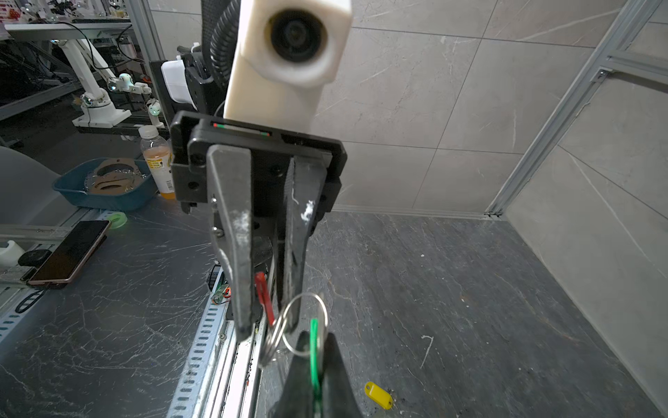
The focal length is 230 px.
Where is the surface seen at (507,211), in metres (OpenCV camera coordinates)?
(0.637, 0.008, 0.791)

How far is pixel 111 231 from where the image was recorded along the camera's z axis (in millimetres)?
609

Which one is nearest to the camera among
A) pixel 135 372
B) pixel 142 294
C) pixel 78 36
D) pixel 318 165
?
pixel 318 165

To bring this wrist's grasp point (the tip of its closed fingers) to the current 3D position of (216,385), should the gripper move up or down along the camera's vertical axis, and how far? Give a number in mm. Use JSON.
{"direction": "down", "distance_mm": 229}

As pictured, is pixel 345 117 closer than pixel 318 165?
No

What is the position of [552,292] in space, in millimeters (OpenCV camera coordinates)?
(573, 191, 574)

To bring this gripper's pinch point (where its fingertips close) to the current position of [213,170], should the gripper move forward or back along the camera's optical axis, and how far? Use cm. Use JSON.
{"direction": "forward", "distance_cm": 2.4}

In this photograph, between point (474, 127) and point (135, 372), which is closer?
point (135, 372)

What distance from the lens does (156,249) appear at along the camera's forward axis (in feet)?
1.905

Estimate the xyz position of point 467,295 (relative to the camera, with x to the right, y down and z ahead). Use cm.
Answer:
(35.0, 19.2, 55.2)

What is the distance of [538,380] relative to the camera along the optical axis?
0.435 metres

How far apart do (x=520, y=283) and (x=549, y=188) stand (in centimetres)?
28.0

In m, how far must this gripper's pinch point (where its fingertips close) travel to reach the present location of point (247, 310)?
0.031

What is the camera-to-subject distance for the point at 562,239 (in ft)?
2.019

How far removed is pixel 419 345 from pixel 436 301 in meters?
0.111

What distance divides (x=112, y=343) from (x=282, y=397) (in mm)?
555

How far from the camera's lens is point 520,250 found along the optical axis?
0.669m

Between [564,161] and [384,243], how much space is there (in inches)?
20.63

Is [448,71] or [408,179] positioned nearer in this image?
[448,71]

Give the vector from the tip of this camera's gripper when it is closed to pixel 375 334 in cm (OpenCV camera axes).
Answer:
(11.5, 18.8, 37.9)

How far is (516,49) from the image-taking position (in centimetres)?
55.1

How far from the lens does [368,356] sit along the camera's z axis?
444 millimetres

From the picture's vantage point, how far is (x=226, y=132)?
0.432ft

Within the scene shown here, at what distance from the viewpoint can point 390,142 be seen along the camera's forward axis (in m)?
0.691

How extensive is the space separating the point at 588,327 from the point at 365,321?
0.497 metres

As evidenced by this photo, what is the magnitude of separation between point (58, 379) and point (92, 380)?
0.180 ft

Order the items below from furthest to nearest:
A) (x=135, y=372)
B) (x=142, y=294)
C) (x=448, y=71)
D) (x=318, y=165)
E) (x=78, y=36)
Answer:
(x=78, y=36) → (x=448, y=71) → (x=142, y=294) → (x=135, y=372) → (x=318, y=165)
